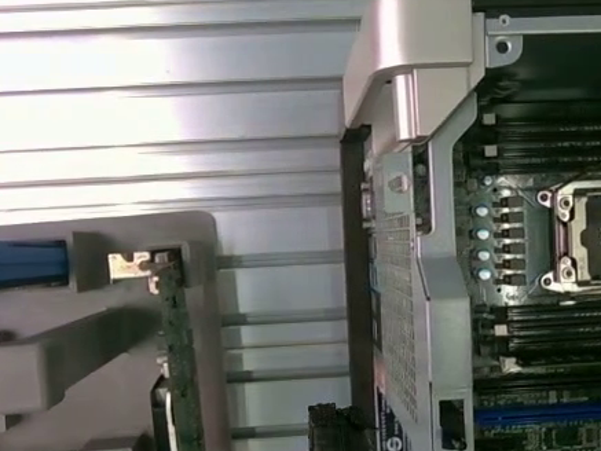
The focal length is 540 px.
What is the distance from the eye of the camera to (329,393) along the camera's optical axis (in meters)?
0.370

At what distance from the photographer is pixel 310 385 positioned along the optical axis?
0.371 metres

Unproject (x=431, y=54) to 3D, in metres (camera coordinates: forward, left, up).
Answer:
(0.207, -0.049, 0.064)

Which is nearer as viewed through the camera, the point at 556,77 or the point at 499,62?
the point at 499,62

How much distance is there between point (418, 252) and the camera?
221 mm

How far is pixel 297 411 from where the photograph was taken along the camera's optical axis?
14.59 inches

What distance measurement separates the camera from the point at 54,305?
36.4cm

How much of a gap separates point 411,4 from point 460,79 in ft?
0.109

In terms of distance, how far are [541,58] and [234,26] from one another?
211 millimetres

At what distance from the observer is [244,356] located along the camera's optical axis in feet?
1.219

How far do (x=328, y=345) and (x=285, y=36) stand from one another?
0.214 meters

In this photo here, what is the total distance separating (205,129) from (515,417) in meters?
0.285

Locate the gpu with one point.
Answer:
(179, 360)

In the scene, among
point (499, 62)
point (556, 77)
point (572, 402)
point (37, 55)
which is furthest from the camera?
point (37, 55)

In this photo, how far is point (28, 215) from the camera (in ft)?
1.227

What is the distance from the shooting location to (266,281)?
1.224ft

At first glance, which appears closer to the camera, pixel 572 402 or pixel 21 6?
pixel 572 402

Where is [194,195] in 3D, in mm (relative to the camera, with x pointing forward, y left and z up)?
(375, 72, 20)
